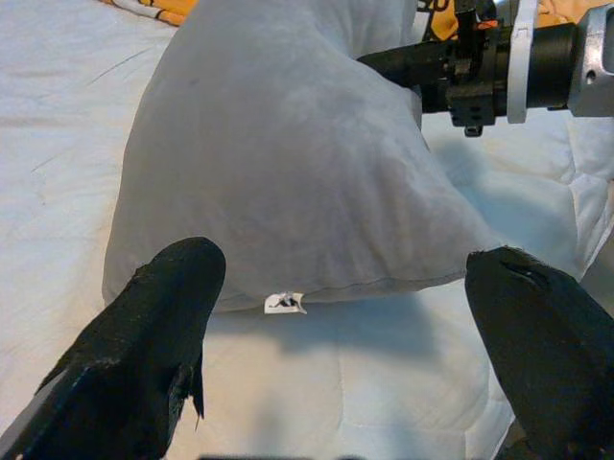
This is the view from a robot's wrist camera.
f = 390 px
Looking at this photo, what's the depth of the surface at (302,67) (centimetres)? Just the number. 20.9
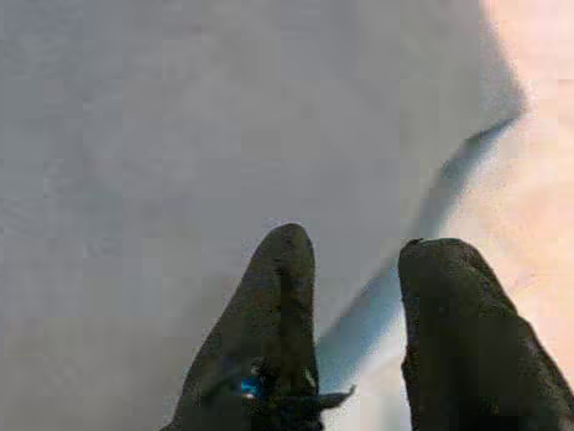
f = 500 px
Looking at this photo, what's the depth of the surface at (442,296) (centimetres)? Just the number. 7.2
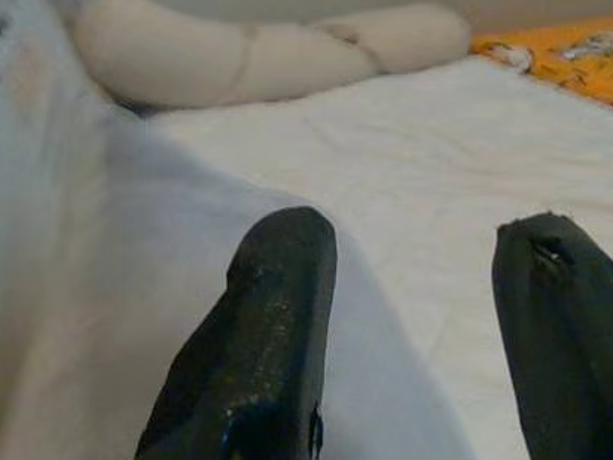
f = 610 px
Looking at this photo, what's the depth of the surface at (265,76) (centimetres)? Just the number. 101.4
